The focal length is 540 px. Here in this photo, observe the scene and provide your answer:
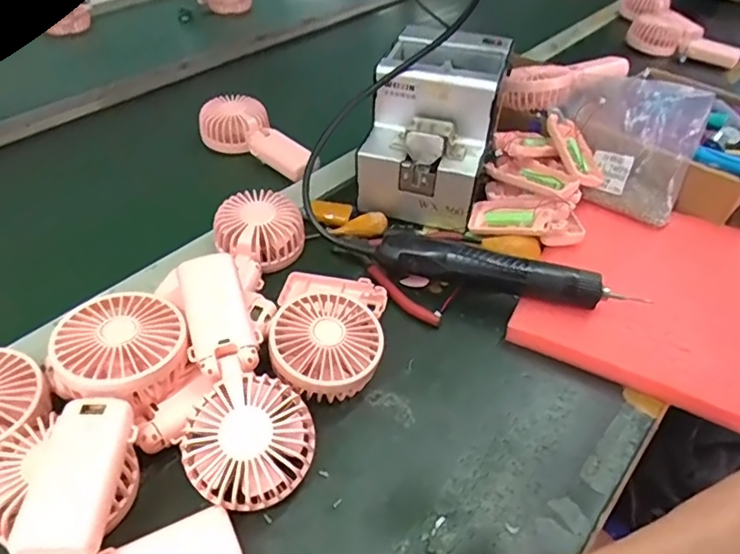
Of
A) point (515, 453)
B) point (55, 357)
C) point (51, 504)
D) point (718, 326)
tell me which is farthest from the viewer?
point (718, 326)

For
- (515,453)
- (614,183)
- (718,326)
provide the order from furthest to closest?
(614,183)
(718,326)
(515,453)

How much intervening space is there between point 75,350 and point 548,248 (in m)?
0.423

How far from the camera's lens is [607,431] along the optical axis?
1.399 feet

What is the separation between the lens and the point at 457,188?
1.766 feet

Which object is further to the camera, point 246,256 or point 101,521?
point 246,256

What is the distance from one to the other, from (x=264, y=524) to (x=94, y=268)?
0.525 metres

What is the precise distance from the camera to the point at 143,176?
0.736 meters

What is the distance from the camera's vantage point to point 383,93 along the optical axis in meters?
0.557

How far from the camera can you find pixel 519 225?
0.539 metres

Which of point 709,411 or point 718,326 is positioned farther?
point 718,326

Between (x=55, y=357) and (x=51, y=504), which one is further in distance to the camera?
(x=55, y=357)

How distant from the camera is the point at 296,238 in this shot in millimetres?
533

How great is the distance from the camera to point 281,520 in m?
0.366

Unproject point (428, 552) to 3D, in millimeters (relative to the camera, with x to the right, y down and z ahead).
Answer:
(38, 179, 353)

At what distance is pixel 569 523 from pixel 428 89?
0.398 metres

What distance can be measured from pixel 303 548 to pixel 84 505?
0.136m

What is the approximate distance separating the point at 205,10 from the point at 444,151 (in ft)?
2.422

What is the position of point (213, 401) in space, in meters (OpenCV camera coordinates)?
(-0.105, 0.083, 0.364)

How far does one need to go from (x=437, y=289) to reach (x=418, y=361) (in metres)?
0.089

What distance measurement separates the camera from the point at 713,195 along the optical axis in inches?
23.21

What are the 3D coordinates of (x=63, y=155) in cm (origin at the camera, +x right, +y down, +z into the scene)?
(-44.4, -17.5, 78.8)

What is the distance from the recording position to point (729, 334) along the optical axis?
0.466m
